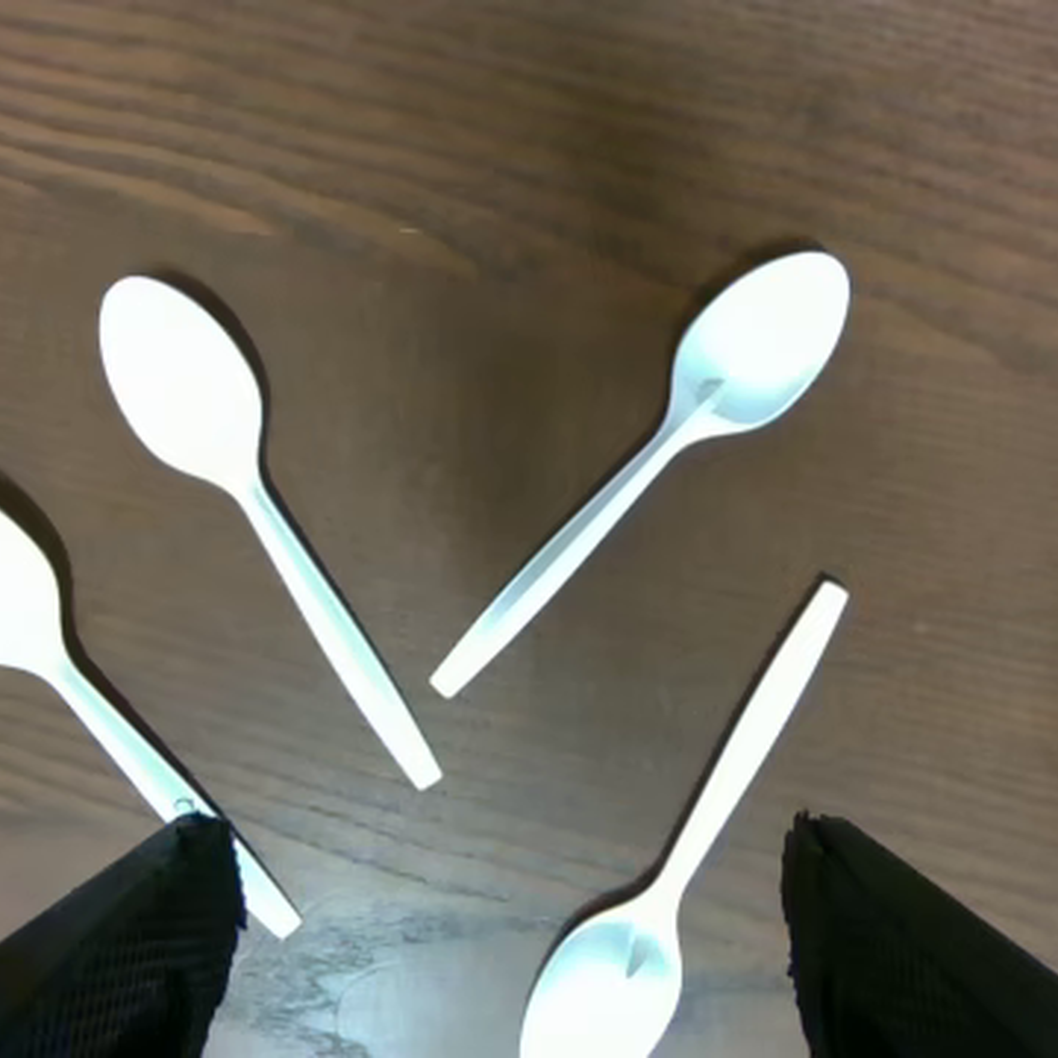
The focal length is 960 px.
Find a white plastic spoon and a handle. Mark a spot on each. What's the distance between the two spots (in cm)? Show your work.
White plastic spoon: at (183, 383), depth ≈ 27.4 cm
Handle: at (333, 627), depth ≈ 27.7 cm
Gap across the image ≈ 8.2 cm
Depth gap = 27.7 − 27.4 = 0.3 cm
Distance = √(gap across the image² + depth gap²) = √(8.2² + 0.3²) = 8.2 cm
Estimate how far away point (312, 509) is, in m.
0.28
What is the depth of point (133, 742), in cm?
27.3
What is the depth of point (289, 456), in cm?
28.4
